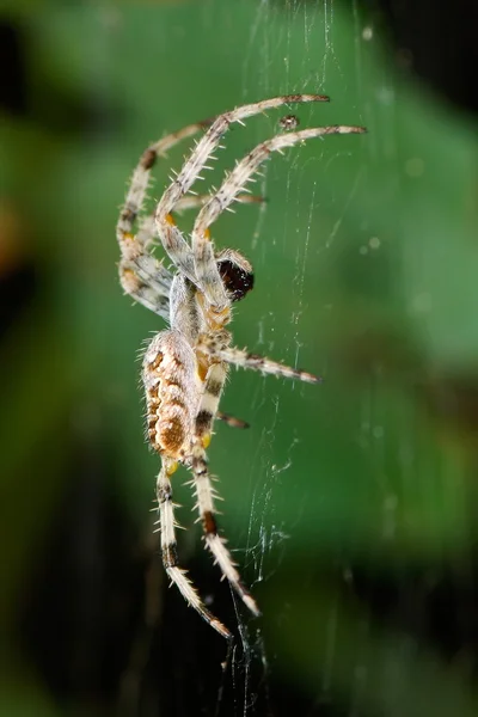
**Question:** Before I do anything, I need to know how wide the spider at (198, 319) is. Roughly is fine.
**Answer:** around 10 mm

